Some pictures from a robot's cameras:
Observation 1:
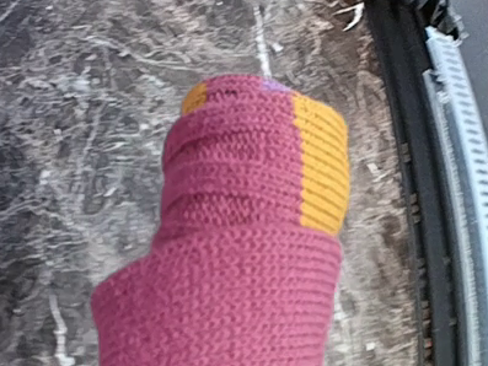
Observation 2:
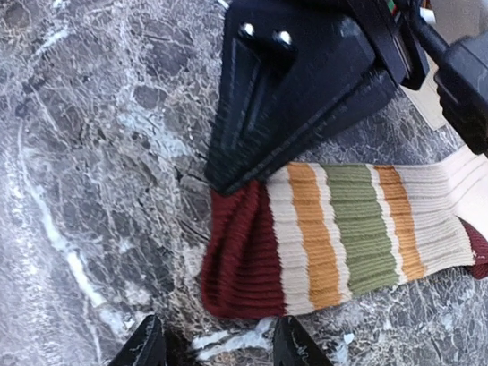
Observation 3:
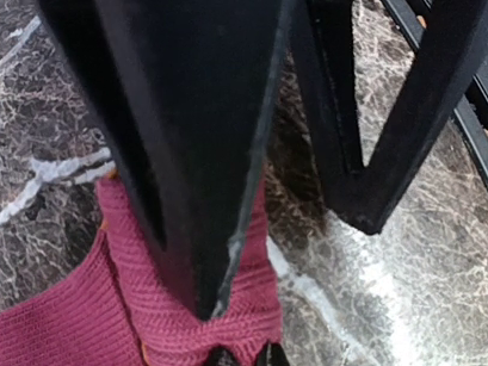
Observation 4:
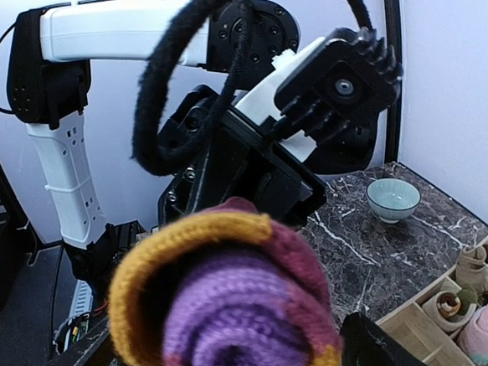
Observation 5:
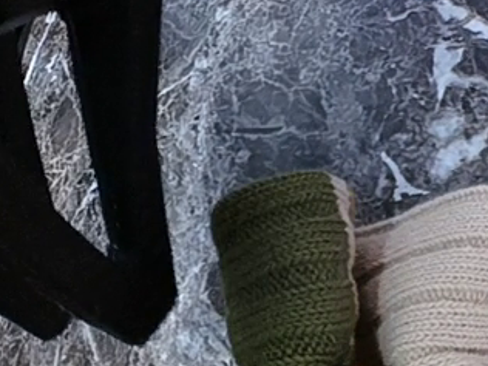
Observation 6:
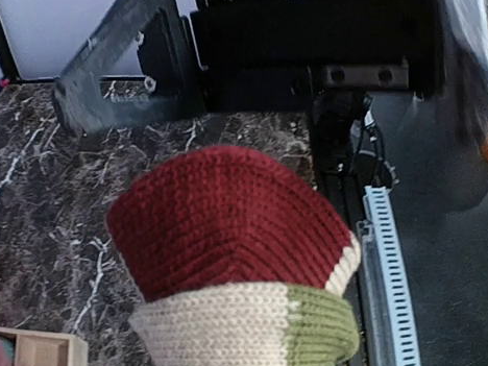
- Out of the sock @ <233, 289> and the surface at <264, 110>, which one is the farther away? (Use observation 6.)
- The surface at <264, 110> is deeper.
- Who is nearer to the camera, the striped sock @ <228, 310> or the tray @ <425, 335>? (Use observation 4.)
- The striped sock, by the look of it.
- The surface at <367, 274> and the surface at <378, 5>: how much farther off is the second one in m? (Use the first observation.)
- Roughly 0.127 meters.
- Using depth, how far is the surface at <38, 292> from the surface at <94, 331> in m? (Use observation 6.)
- Best guess: 0.108 meters.
